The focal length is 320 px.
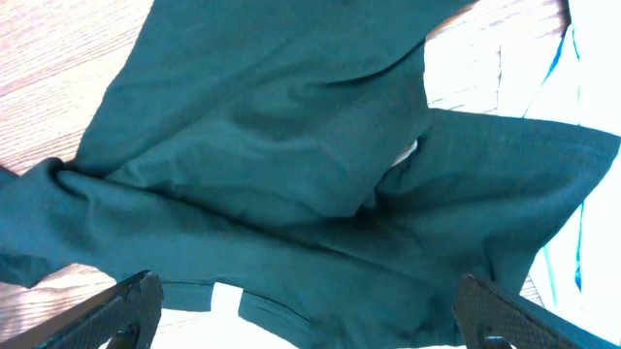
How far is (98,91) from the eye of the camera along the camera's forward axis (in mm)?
310

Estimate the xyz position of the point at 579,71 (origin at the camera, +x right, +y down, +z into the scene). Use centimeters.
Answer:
(19.5, -7.3, 22.4)

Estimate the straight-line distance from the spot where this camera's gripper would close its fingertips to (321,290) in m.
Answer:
0.192

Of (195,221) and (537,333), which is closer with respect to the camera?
(537,333)

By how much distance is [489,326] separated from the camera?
0.078 m

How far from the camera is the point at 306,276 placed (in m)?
0.275

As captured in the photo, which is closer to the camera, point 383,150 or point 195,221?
point 383,150

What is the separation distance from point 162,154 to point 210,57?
0.099 meters

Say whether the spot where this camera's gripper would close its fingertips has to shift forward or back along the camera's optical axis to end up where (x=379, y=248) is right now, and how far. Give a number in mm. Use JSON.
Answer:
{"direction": "forward", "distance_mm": 170}

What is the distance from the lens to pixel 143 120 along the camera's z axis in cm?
29.7

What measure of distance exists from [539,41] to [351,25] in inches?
5.70

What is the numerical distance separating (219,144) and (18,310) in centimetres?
30.8

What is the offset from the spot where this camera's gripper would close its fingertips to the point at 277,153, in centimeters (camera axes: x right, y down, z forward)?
(-2.5, -5.2, 17.5)

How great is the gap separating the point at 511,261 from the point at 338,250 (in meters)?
0.138

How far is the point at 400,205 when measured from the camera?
0.874 ft

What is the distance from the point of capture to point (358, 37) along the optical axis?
26.2 centimetres

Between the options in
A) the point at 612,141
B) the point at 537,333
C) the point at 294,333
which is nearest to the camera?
the point at 537,333

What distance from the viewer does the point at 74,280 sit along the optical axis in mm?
331

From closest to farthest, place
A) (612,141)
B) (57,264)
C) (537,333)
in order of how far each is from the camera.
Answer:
(537,333) < (612,141) < (57,264)

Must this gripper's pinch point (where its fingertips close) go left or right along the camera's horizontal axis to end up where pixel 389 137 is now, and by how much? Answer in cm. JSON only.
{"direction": "right", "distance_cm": 6.7}

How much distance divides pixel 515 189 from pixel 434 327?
132 mm

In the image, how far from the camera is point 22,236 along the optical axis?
298mm

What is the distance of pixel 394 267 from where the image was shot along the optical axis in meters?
0.264

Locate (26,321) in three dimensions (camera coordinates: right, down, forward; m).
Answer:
(-0.311, 0.164, 0.345)

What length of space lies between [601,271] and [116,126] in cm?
42.4

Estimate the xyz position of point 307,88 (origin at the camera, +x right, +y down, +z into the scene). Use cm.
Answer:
(0.0, -7.3, 27.1)
